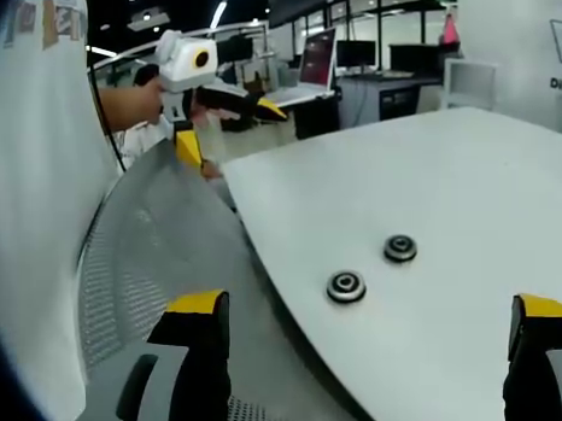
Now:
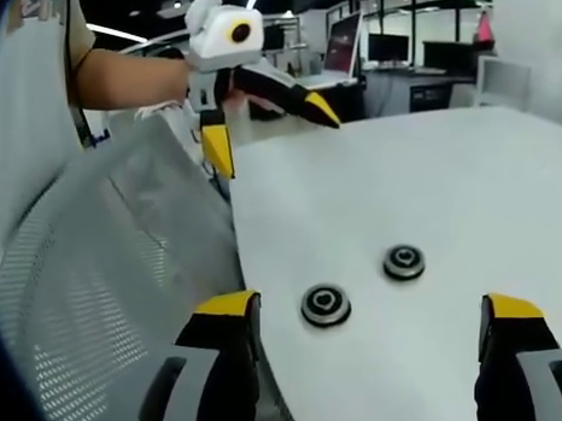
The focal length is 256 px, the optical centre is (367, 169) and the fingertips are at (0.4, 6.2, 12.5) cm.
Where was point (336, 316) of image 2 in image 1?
[355, 294]
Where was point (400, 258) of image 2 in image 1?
[397, 245]
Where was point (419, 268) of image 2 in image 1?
[412, 252]
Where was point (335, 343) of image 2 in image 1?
[358, 317]
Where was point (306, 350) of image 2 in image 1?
[336, 324]
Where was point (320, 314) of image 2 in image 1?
[342, 293]
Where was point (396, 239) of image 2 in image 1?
[391, 230]
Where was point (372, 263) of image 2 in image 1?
[373, 250]
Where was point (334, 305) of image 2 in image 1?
[353, 286]
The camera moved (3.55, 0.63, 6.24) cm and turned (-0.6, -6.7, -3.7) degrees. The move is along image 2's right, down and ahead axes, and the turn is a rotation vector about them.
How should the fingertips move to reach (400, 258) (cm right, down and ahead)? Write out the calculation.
In image 1: (397, 245)
Lens distortion: small
Without the rotation = (397, 245) rotated by (0.6, 6.7, 3.7) degrees = (423, 246)
Shift in x = 423 - 400 = 23 px
Pixels from centre = 423 - 367 = 56 px
Depth = (focal length * move right - pixels from centre * move ahead) / shift = (256 * 3.55 - 56 * 6.24) / 23 = (908.8 - 349.44) / 23 = 559.36 / 23 = 24.3 cm
Right of the camera ≈ 3.3 cm
Down from the camera ≈ 8.9 cm
Offset = (right, down, depth) - fingertips = (3.3, 8.9, 24.3) - (0.4, 6.2, 12.5) = (2.9, 2.7, 11.8) cm
Between the fingers? no
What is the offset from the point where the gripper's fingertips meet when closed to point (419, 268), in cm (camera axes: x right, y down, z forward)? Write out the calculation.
In image 1: (412, 252)
Lens distortion: small
Without the rotation = (412, 252) rotated by (0.6, 6.7, 3.7) degrees = (438, 255)
Shift in x = 438 - 419 = 19 px
Pixels from centre = 438 - 367 = 71 px
Depth = (focal length * move right - pixels from centre * move ahead) / shift = (256 * 3.55 - 71 * 6.24) / 19 = (908.8 - 443.04) / 19 = 465.76 / 19 = 24.5 cm
Right of the camera ≈ 5.3 cm
Down from the camera ≈ 10.1 cm
Offset = (right, down, depth) - fingertips = (5.3, 10.1, 24.5) - (0.4, 6.2, 12.5) = (4.9, 3.9, 12.0) cm
Between the fingers? no
